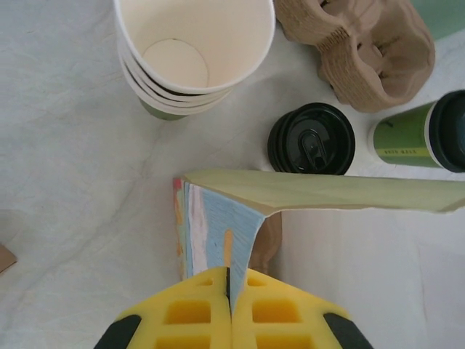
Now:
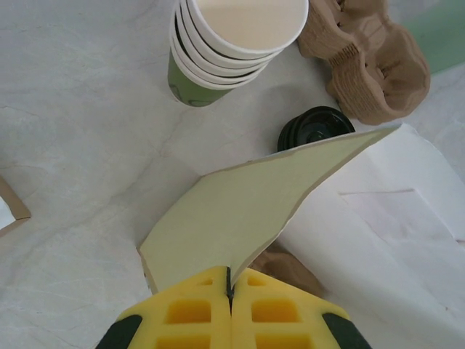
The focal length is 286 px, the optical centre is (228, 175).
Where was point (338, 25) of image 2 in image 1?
[324, 4]
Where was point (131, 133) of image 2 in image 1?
[108, 158]
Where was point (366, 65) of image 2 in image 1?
[360, 46]
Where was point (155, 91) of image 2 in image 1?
[127, 107]
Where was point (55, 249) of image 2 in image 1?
[48, 288]
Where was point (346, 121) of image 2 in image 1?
[341, 117]
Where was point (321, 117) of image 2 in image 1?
[313, 113]
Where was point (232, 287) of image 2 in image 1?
on the gripper
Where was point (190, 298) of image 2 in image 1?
on the gripper
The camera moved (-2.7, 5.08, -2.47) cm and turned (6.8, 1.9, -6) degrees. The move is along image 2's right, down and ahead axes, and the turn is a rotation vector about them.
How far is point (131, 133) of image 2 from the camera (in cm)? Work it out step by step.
Match in image 1: (108, 158)
Lens distortion: small
With the camera's turn undone = (108, 158) rotated by (-6.8, -1.9, 6) degrees = (98, 179)
Disparity in y = 179 - 133 = 46 px
Pixels from centre = 179 - 175 = 4 px
Depth = (focal length × move down - pixels from centre × move ahead) / disparity = (286 × 5.08 - 4 × (-2.47)) / 46 = (1452.88 - (-9.88)) / 46 = 1462.76 / 46 = 31.8 cm
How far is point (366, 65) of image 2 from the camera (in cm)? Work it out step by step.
Match in image 1: (360, 46)
Lens distortion: small
With the camera's turn undone = (360, 46) rotated by (-6.8, -1.9, 6) degrees = (354, 99)
Disparity in y = 99 - 65 = 34 px
Pixels from centre = 99 - 175 = -76 px
Depth = (focal length × move down - pixels from centre × move ahead) / disparity = (286 × 5.08 - (-76) × (-2.47)) / 34 = (1452.88 - 187.72) / 34 = 1265.16 / 34 = 37.2 cm
